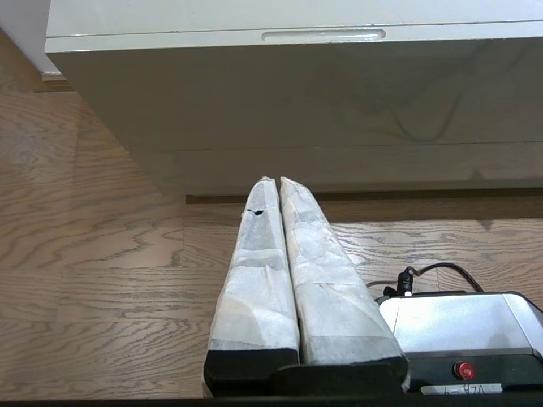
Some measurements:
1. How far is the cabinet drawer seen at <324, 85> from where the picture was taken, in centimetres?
Around 44 cm
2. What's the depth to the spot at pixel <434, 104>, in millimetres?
Around 502 mm
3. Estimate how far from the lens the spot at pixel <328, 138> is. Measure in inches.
Around 23 in
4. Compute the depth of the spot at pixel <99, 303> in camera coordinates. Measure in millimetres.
Around 872 mm
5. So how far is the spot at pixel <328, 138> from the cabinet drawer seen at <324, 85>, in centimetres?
Around 15 cm
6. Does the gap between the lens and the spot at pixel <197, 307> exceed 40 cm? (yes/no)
Yes
